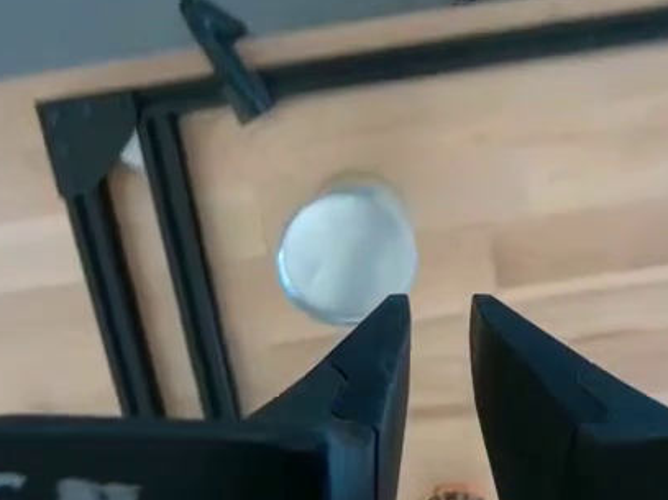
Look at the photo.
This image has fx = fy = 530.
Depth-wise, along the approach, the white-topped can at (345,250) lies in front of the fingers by 6 in.
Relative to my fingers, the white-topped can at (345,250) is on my left.
